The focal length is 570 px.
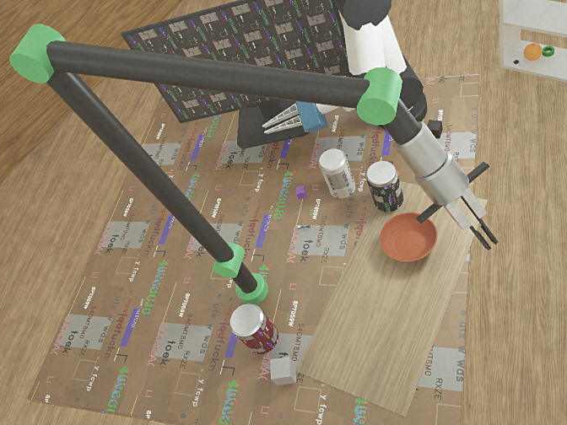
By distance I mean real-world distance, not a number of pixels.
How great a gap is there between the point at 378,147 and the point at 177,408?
786 millimetres

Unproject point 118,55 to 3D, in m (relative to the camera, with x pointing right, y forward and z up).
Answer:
(-0.218, 0.760, 0.208)

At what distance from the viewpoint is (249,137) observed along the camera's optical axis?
63.39 inches

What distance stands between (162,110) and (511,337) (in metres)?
1.425

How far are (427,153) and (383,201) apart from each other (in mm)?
514

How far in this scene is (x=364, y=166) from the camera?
4.713 feet

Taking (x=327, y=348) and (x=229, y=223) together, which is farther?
(x=229, y=223)

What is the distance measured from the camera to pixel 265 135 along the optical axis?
159.6 cm

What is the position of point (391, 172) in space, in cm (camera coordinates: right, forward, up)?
(24.0, 125.2, 8.9)

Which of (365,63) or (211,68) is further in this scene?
(365,63)

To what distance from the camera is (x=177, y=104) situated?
1575 millimetres

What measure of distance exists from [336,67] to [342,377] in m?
0.775

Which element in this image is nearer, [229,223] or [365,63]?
[365,63]

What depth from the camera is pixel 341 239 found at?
1.337 meters

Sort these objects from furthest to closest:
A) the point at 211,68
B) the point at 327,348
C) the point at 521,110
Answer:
the point at 521,110 → the point at 327,348 → the point at 211,68

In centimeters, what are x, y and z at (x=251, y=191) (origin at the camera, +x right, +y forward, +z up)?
(-8.6, 150.9, 5.5)

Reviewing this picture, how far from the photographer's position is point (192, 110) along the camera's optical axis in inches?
62.82

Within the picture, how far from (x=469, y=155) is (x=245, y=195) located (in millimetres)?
575

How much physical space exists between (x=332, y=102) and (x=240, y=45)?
72.1 centimetres

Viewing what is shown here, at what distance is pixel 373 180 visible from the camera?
49.42 inches

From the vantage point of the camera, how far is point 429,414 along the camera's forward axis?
1.060 m

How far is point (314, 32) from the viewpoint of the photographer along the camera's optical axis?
1377mm

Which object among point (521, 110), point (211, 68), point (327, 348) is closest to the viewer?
point (211, 68)
